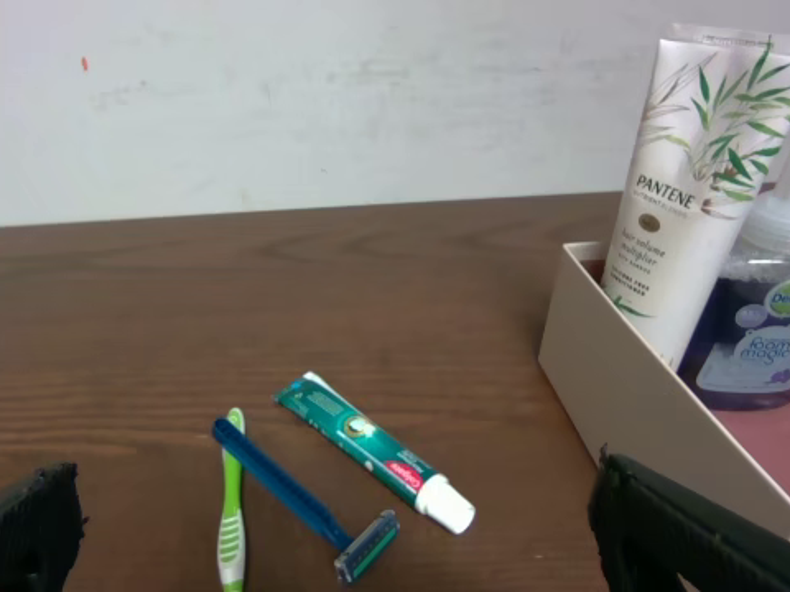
With respect to the gripper, is the green toothbrush located on the left or on the right?
Answer:
left
Relative to where the hand is now, is the toothpaste tube at (422, 485) left or right?
Answer:
right
Distance of the tall white tube at (733, 81) from the gripper fingertips?
Answer:
9.6 inches
Estimate the sideways and vertical offset of the blue razor from the gripper's line of sight.
Answer:
right 0.7 inches and down 5.6 inches
